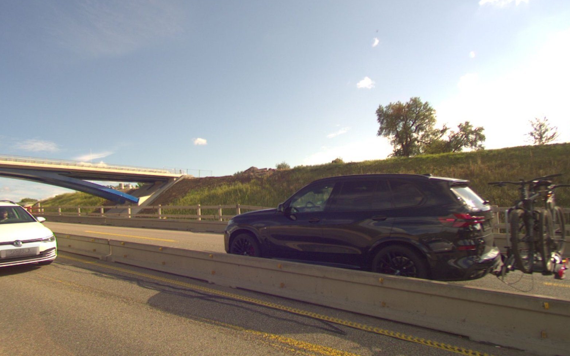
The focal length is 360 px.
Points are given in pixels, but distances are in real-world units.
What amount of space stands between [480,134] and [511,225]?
60.3 m

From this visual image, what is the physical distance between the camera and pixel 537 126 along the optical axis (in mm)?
55797

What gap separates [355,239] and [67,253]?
27.0ft

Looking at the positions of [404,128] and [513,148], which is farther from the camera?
[404,128]

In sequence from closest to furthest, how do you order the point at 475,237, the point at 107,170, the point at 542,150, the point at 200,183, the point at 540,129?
the point at 475,237
the point at 542,150
the point at 540,129
the point at 107,170
the point at 200,183

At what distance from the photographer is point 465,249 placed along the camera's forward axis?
4.60 m

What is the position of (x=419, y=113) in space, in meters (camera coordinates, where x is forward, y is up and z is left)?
(64.40, 10.62, -22.80)

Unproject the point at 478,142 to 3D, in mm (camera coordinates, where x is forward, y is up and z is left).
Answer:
(56832, 5151, -28857)

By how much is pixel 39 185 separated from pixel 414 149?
71.4 metres

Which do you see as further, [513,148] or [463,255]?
[513,148]

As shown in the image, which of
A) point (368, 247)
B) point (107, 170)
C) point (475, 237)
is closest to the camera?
point (475, 237)

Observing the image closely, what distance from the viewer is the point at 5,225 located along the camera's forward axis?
26.4ft

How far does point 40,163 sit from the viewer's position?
5882cm

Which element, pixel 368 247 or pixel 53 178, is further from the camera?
pixel 53 178

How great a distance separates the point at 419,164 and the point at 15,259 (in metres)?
49.5

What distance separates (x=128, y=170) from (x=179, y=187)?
35.9 feet

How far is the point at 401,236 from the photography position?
5089 millimetres

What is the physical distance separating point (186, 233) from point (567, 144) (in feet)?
148

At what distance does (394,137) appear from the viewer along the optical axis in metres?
71.8

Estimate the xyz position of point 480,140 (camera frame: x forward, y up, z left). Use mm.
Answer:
(56789, 5372, -29238)

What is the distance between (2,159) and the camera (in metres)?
54.8

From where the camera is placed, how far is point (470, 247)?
4619 millimetres

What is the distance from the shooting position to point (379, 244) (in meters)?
5.20
